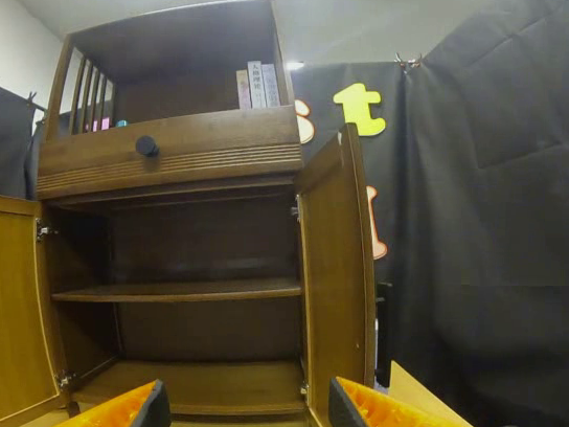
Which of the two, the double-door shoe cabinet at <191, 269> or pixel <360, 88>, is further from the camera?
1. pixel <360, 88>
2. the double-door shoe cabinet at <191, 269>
1
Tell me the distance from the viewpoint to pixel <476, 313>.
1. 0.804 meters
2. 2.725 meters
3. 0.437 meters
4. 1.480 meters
1
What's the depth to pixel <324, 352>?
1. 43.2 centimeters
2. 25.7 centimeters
1
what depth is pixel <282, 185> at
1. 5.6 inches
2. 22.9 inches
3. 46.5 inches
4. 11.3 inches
2
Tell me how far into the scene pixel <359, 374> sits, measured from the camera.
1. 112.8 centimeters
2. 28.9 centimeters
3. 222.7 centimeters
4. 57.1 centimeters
2
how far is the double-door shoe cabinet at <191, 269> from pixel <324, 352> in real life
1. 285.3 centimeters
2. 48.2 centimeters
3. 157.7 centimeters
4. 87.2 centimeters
2
